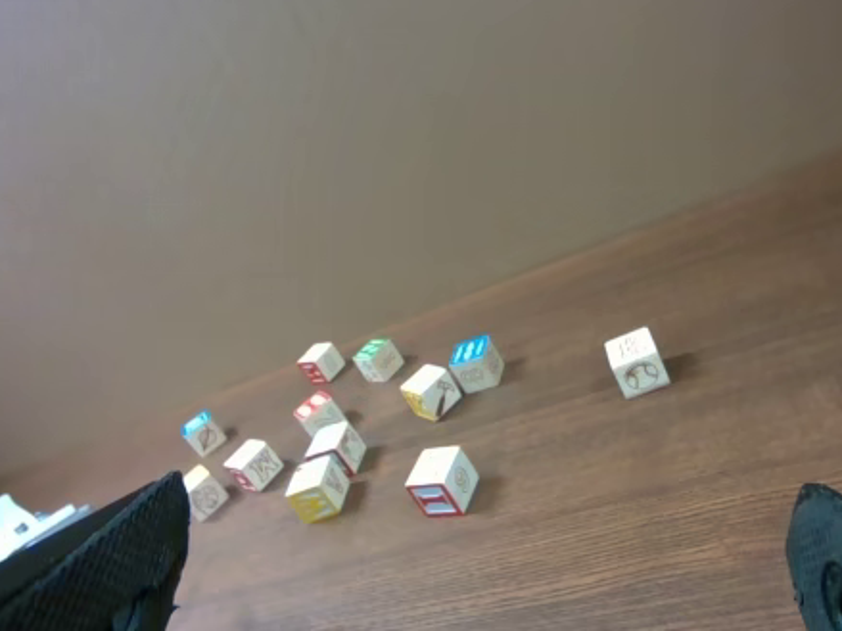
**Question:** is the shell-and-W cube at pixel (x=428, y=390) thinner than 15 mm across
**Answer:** no

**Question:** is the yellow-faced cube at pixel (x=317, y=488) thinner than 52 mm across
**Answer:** yes

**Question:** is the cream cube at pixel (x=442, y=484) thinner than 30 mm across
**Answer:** no

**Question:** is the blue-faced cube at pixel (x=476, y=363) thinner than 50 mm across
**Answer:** yes

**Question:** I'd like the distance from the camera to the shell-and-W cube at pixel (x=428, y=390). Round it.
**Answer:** It's roughly 0.47 m from the lens.

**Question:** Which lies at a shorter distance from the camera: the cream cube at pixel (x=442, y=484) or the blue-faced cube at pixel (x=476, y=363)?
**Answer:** Looks like the cream cube.

